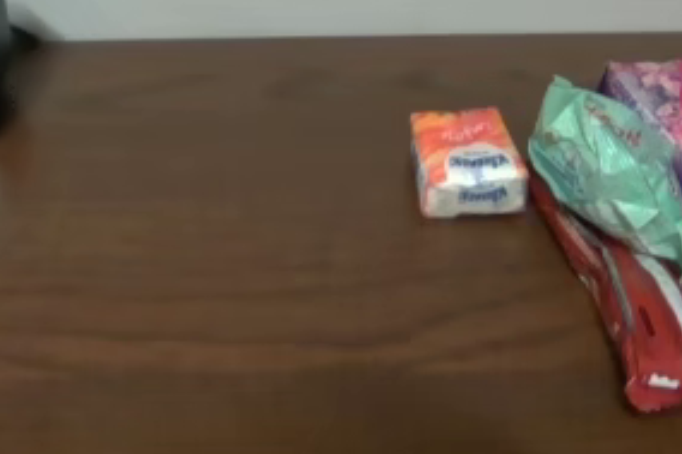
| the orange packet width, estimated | 53 millimetres. |
